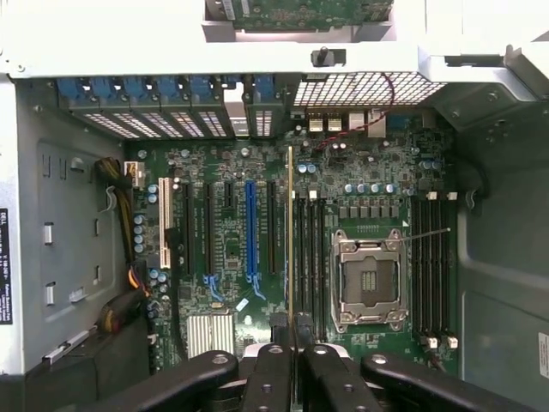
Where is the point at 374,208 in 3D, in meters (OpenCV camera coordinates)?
(0.099, -0.002, 0.331)

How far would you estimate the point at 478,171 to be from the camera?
0.304 metres

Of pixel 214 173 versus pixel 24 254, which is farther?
pixel 214 173

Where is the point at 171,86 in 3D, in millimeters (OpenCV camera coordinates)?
(-64, -77, 210)

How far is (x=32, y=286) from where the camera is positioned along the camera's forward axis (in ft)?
0.638

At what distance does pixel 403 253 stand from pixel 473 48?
195 millimetres

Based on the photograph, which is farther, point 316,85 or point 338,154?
point 338,154

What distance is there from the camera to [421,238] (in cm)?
33.8

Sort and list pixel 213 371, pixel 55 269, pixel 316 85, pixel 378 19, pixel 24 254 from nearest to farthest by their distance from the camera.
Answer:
pixel 213 371 → pixel 24 254 → pixel 55 269 → pixel 316 85 → pixel 378 19

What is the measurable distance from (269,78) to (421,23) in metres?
0.248

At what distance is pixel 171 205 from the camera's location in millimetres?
327

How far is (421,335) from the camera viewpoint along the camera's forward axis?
327mm

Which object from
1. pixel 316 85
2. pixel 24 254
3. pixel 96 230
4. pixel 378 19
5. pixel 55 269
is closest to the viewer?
pixel 24 254

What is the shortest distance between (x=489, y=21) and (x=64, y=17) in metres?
0.446

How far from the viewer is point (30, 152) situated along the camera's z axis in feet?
0.640

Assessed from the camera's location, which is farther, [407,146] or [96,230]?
[407,146]

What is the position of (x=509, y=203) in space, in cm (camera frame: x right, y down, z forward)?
(19.4, -0.5, 27.5)

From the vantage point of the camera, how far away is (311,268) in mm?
332

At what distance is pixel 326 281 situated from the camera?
335 millimetres

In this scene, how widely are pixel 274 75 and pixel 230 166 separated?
13.5cm

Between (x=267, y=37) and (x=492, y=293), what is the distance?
0.323 m

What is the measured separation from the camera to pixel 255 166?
1.095ft

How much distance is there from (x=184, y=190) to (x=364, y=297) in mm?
204
